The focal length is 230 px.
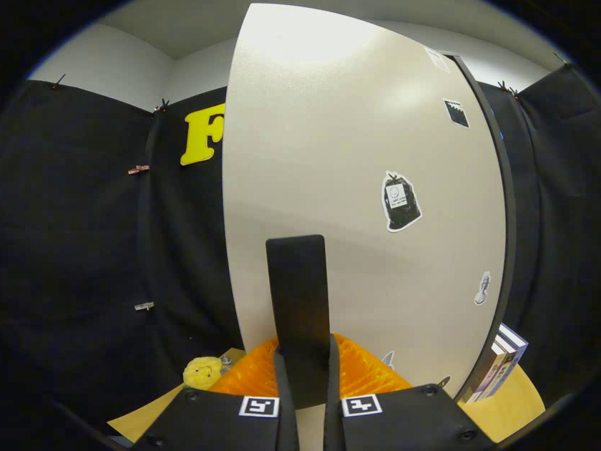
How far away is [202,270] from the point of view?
2.687 ft

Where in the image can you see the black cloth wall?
(84, 241)

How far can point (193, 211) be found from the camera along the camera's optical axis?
32.87 inches

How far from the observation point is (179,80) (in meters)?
0.925

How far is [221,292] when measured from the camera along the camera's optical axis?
0.805 metres

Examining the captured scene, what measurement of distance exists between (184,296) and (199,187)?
494 millimetres

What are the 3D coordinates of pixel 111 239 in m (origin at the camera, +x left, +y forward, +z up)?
(0.736, 0.688, -0.048)

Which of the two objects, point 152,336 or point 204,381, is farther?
point 152,336

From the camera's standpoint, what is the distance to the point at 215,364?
0.549m

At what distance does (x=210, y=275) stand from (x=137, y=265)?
343mm

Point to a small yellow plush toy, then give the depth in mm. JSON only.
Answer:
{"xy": [203, 372], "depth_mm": 514}

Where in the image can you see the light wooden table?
(149, 413)

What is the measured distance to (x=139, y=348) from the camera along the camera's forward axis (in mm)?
663

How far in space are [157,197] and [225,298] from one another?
0.555m

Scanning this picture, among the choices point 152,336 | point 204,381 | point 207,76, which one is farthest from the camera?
point 207,76

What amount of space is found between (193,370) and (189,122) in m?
1.074

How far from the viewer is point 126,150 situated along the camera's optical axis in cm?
77.0

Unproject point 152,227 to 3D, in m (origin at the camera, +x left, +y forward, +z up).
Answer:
(0.623, 0.849, 0.000)

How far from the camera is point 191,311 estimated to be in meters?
0.825

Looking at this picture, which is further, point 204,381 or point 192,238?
point 192,238
